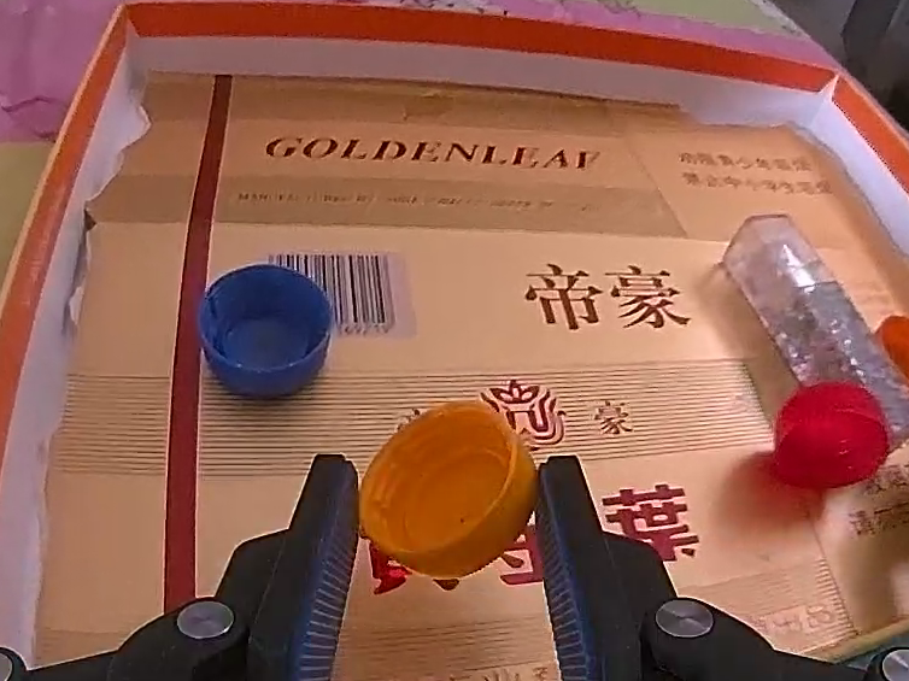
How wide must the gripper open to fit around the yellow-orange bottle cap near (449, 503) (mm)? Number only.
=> 31
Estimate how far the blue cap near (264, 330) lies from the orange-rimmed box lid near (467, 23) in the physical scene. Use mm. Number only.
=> 147
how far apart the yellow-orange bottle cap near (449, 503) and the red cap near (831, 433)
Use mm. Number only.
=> 102
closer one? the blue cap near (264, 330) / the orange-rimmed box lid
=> blue cap
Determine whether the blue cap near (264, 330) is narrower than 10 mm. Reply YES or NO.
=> NO
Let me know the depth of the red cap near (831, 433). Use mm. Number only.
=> 162
